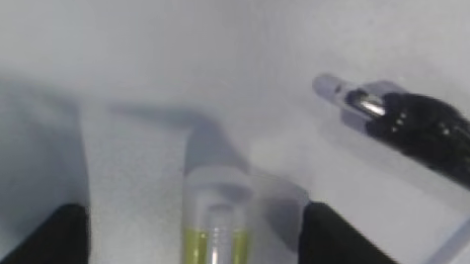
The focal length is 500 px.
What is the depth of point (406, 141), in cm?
11.0
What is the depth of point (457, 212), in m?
0.127
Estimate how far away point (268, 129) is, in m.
0.118
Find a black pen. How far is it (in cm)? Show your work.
Position in the image: (421, 125)
Endpoints: (405, 154), (434, 99)
Size in pixels = √((434 − 405)² + (154 − 99)²) = 62 px
Actual size ≈ 1.3 cm
Depth = focal length × actual size / size in pixels = 500 × 1.3 / 62 = 10.5 cm
